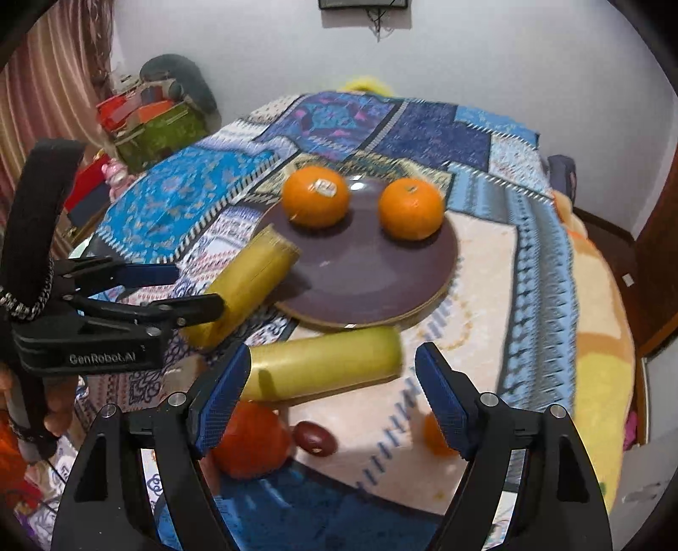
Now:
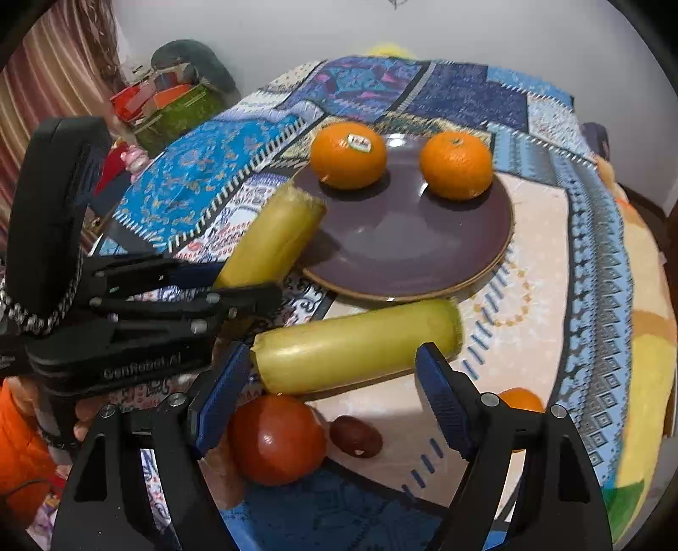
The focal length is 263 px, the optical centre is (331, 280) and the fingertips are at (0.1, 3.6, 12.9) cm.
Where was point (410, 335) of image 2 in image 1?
[359, 356]
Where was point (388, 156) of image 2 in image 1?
[351, 198]
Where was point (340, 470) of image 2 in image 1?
[302, 467]
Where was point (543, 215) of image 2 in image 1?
[490, 251]
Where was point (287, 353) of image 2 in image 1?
[257, 366]
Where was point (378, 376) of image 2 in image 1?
[333, 389]
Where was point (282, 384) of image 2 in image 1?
[253, 392]
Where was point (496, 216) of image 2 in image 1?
[442, 255]
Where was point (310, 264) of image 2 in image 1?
[282, 298]
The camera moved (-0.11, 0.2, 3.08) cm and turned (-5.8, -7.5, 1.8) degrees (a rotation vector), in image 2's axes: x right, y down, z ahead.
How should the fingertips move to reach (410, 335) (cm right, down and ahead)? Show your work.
Same point in image 1: (359, 356)
Lens distortion: too large to triangulate
Depth ≈ 12.0 cm
Right of the camera ≈ 3.8 cm
Down from the camera ≈ 2.6 cm
From the fingertips = (right, down, depth) − fingertips = (3.8, 2.6, 12.0) − (0.1, 3.6, 12.9) = (3.7, -1.0, -0.9) cm
If I closed now, would that point be between the fingertips? maybe
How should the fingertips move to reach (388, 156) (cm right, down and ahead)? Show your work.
Same point in image 1: (351, 198)
Lens distortion: too large to triangulate
Depth ≈ 23.3 cm
Right of the camera ≈ 5.6 cm
Down from the camera ≈ -12.2 cm
From the fingertips = (right, down, depth) − fingertips = (5.6, -12.2, 23.3) − (0.1, 3.6, 12.9) = (5.5, -15.8, 10.4) cm
If I closed now, would that point be between the fingertips? no
